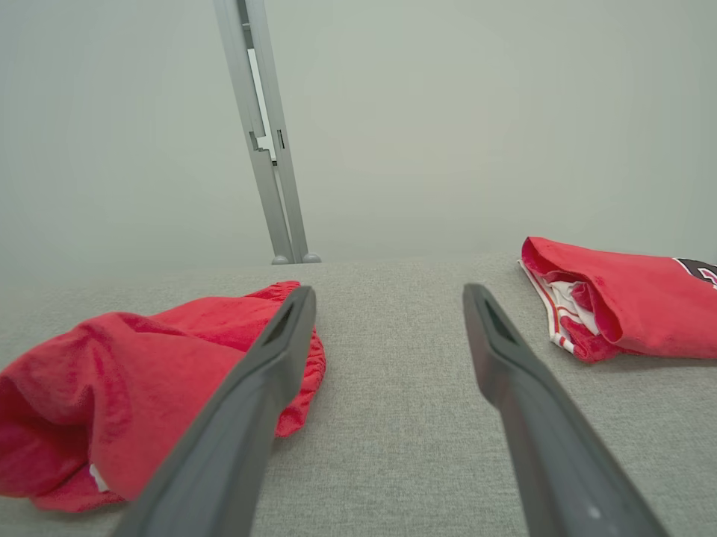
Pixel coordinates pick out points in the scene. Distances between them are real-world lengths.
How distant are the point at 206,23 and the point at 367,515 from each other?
29.99 inches

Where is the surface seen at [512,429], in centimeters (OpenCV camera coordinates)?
(3.2, 3.4, 7.5)

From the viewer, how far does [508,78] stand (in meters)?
0.645

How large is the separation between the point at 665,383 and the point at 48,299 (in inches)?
25.45

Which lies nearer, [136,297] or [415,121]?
[136,297]

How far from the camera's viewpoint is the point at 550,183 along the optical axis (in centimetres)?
72.4

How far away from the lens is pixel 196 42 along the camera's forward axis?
0.651 metres

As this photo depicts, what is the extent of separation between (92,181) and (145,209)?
11.6 cm

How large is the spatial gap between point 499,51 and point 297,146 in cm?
40.3

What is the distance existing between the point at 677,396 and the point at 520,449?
0.260m

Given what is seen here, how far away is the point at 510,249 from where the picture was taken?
2.598 feet

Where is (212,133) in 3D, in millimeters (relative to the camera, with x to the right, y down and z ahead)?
(-282, -263, 721)

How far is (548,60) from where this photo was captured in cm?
62.7

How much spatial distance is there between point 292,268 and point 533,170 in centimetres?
53.1

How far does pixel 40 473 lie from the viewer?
0.199 m

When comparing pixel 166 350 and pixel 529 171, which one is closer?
pixel 166 350

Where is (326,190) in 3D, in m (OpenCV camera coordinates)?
(-0.066, -0.160, 0.759)

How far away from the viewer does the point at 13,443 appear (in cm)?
18.7

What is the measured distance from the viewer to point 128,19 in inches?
25.19

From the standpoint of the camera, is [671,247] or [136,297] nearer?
[136,297]

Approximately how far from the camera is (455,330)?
0.322m

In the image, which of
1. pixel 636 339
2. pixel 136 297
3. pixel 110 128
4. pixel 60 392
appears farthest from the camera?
pixel 110 128

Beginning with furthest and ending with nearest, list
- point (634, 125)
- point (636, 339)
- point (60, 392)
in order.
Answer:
point (634, 125) → point (636, 339) → point (60, 392)
